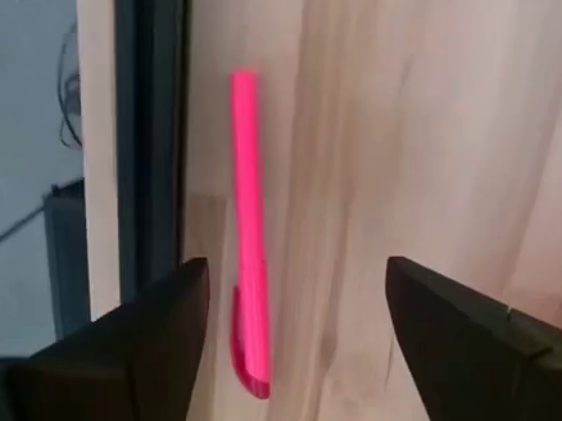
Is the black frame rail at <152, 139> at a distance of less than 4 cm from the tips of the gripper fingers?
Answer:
No.
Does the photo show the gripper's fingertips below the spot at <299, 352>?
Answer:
No.
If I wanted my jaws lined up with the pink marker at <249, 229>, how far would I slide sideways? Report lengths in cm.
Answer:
1.6 cm left.
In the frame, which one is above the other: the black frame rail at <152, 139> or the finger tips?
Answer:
The black frame rail at <152, 139>.
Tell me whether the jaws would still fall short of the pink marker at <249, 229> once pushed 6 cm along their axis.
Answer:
No.
